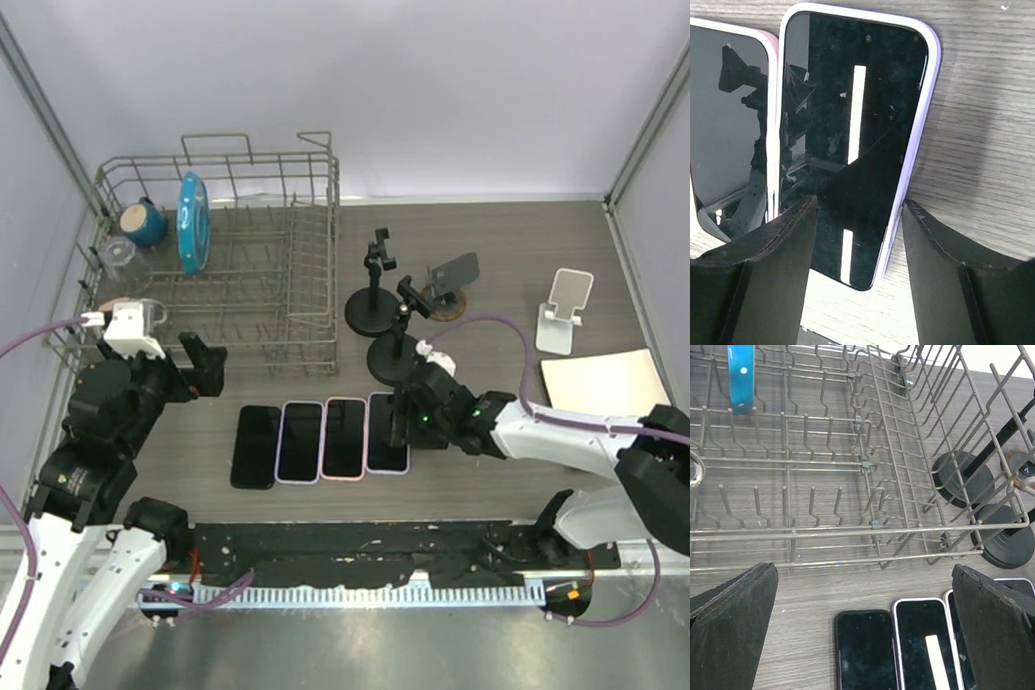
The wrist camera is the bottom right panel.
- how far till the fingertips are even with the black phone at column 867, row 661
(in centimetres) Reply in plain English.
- 2.8 centimetres forward.
